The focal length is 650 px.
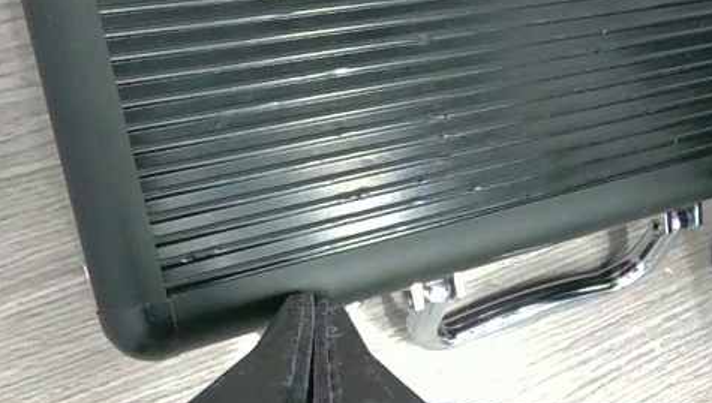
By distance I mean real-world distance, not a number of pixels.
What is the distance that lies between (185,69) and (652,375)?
0.762ft

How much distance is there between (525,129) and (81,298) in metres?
0.136

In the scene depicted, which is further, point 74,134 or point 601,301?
point 601,301

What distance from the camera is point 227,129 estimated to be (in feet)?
0.477

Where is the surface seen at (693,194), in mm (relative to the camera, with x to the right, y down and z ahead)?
(101, -2, 200)

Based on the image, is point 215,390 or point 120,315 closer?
point 215,390

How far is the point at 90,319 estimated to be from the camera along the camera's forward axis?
7.41 inches

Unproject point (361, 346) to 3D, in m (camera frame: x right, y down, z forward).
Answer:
(0.001, 0.024, 0.108)

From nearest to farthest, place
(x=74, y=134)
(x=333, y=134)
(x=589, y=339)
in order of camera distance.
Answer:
(x=74, y=134) → (x=333, y=134) → (x=589, y=339)

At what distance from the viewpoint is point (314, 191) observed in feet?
0.501

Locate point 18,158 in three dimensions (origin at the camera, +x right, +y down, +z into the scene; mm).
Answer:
(-98, -13, 183)

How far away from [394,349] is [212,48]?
0.420ft

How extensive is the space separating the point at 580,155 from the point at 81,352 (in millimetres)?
155

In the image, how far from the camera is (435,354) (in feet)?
0.768

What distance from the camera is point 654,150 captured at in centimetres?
19.3

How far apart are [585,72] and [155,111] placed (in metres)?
0.118

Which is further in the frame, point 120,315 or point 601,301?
point 601,301

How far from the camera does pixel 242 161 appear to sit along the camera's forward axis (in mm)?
146

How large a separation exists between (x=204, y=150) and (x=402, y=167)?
49mm

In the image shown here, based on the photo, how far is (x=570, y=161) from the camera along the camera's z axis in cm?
18.1

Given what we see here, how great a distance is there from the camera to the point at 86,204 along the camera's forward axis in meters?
0.136

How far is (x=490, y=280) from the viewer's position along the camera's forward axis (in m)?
0.245

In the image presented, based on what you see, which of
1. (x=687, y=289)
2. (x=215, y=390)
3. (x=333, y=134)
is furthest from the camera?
(x=687, y=289)
